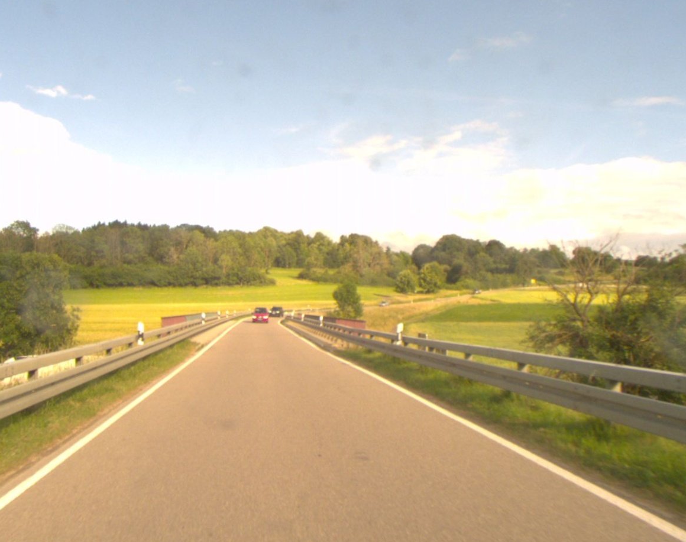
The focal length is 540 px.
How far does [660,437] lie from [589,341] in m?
15.7

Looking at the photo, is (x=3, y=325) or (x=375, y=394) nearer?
(x=375, y=394)

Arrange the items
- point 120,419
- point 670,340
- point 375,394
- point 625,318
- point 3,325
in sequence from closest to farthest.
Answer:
point 120,419
point 375,394
point 670,340
point 625,318
point 3,325

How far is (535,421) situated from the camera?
23.0ft

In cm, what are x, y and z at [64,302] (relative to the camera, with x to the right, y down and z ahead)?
(-3175, 348, 5645)

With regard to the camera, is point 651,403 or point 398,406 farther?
point 651,403

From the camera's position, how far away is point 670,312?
18.7 m

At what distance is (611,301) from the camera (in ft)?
70.7

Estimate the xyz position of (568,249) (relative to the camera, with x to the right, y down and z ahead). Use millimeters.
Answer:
(8014, -713, 21707)

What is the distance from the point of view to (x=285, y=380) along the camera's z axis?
1597cm

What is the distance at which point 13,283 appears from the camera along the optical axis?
167 feet

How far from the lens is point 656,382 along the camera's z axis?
18257 millimetres

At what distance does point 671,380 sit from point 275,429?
15.7 meters

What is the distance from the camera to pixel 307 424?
30.9 ft

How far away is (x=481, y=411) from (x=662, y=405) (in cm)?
1406

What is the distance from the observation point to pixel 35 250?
5341 centimetres

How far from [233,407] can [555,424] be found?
16.3 feet

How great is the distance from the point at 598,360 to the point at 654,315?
252 cm

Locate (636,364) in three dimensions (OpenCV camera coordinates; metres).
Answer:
(10.00, 3.41, 20.72)

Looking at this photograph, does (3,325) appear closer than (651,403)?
No

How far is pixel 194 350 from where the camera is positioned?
19.7m

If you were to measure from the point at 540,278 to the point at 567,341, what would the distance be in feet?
9.39

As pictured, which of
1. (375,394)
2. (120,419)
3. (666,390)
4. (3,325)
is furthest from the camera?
(3,325)
